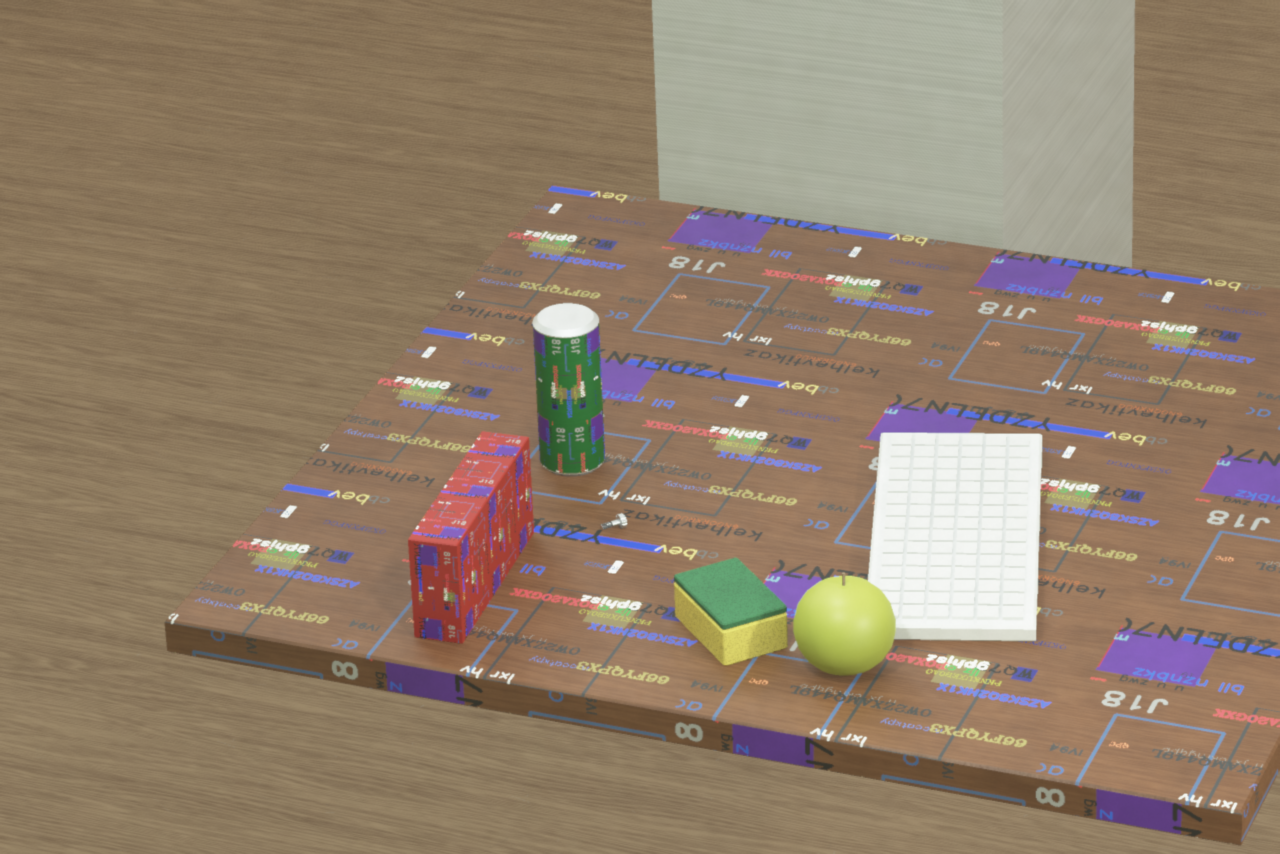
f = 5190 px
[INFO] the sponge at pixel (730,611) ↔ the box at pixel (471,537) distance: 0.2 m
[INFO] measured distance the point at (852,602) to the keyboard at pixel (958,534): 0.2 m
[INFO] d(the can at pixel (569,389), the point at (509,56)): 3.0 m
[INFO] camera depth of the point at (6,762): 5.6 m
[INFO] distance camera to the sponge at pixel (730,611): 3.9 m
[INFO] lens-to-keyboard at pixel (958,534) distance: 4.0 m
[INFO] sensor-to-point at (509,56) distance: 7.1 m
